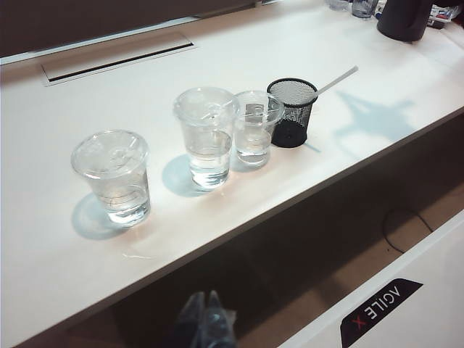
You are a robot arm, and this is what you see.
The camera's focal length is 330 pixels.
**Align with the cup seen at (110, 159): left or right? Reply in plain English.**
To center on the cup seen at (110, 159), the arm must translate left.

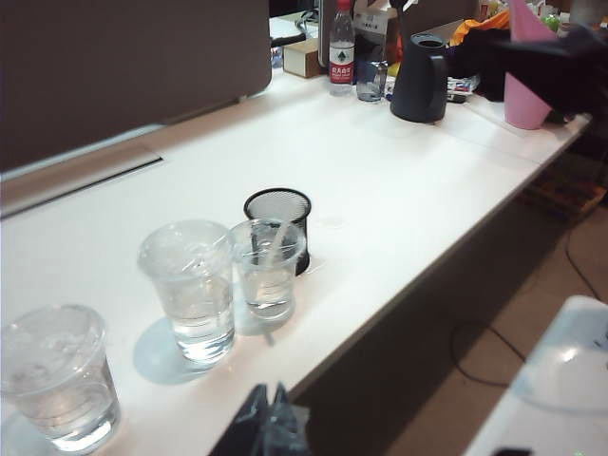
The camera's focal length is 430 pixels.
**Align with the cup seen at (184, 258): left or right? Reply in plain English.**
To center on the cup seen at (184, 258), the arm must translate left.

